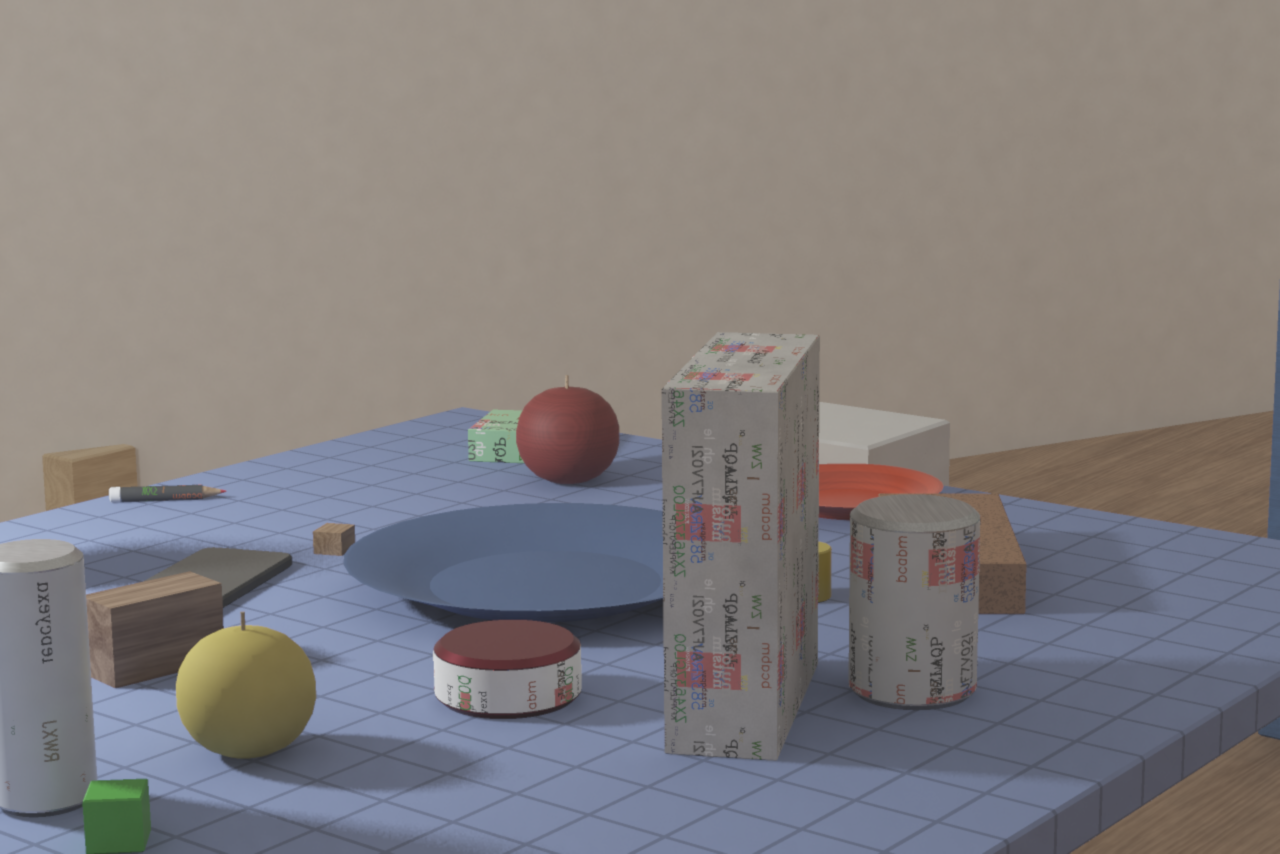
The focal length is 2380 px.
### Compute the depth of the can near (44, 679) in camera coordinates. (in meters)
approximately 1.19 meters

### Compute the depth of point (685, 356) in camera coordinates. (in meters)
approximately 4.59 meters

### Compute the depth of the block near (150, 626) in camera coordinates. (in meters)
approximately 1.42 meters

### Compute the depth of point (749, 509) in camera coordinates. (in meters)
approximately 1.25 meters

